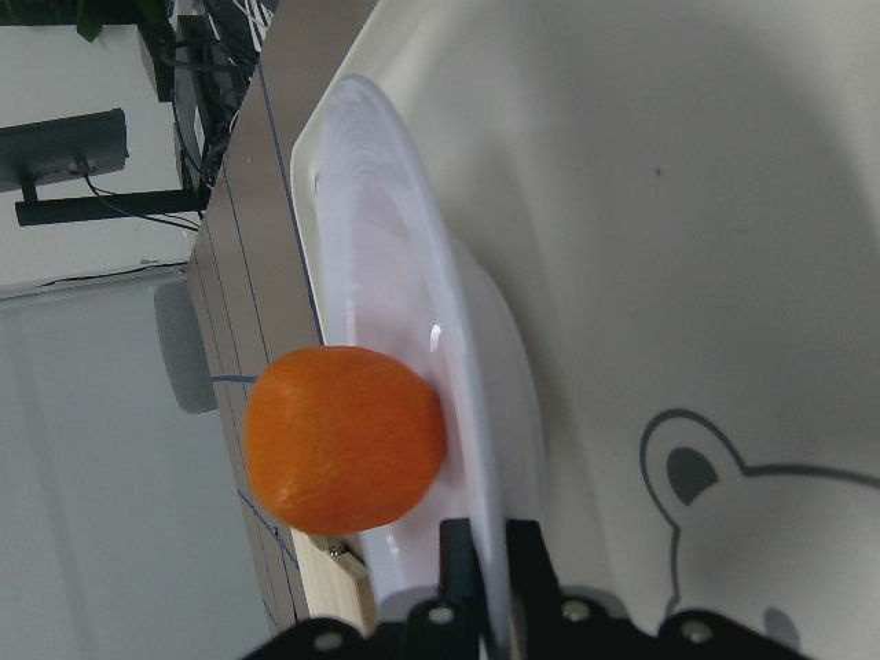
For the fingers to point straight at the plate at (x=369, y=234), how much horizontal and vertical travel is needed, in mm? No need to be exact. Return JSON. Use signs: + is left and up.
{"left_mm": 40, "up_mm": 84}
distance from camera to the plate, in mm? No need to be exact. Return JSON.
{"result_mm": 241}
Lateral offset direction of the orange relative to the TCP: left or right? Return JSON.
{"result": "left"}
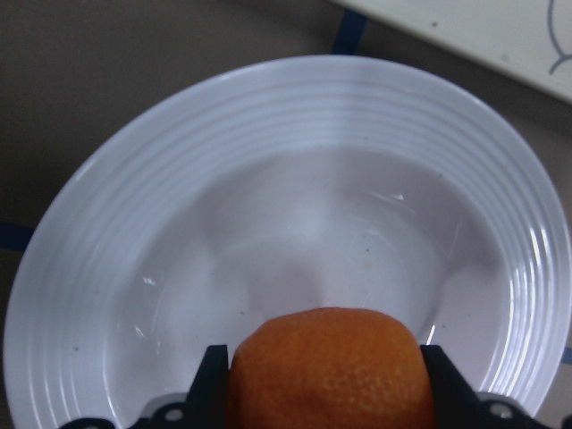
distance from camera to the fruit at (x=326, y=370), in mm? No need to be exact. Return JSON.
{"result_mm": 122}
